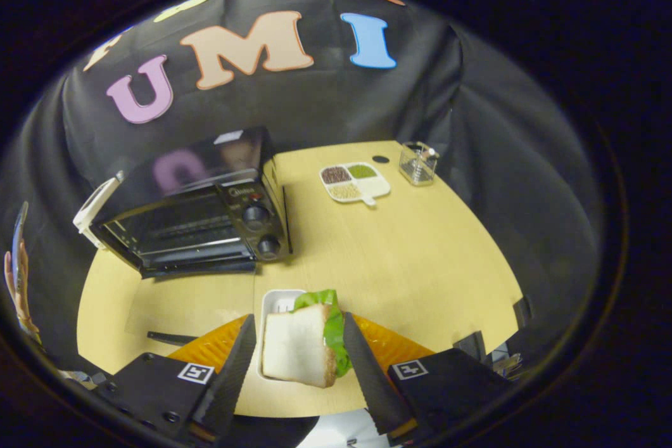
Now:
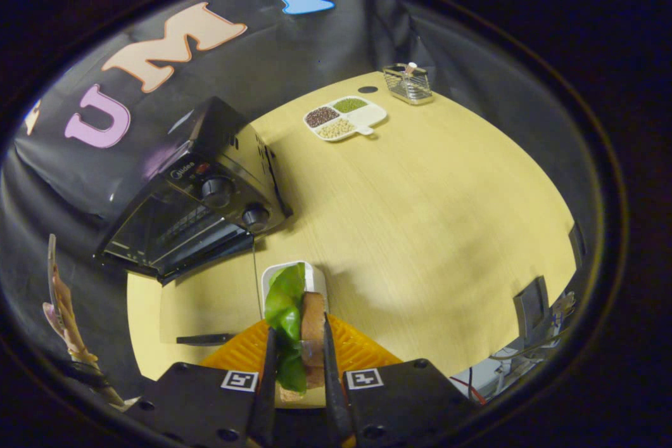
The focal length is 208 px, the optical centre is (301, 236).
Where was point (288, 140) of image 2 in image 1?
[301, 188]
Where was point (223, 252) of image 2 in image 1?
[219, 266]
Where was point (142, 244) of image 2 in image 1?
[137, 231]
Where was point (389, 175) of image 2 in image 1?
[376, 242]
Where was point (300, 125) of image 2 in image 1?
[315, 177]
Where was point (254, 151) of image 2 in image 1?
[277, 189]
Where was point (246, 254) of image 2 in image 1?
[242, 274]
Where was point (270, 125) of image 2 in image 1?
[287, 167]
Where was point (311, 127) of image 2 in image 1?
[325, 183]
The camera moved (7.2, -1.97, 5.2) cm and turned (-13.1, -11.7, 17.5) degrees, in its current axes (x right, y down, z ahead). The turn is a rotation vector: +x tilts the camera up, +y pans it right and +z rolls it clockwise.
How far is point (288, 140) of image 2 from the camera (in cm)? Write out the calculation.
In image 1: (301, 188)
Lens distortion: too large to triangulate
Depth: about 42.6 cm
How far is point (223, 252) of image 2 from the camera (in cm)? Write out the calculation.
In image 1: (219, 266)
Lens distortion: too large to triangulate
Depth: about 32.8 cm
